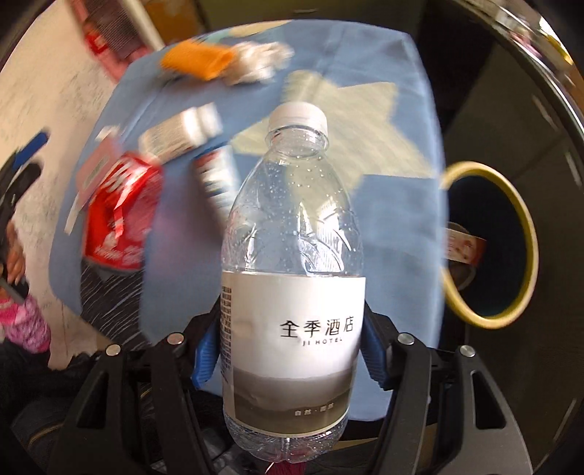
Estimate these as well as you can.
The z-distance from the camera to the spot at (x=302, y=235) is 7.5 centimeters.
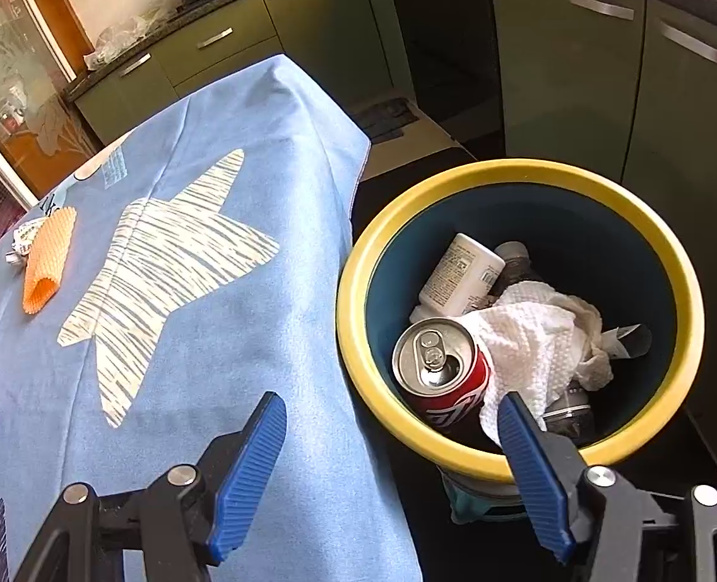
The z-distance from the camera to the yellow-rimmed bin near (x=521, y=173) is 27.2 centimeters.
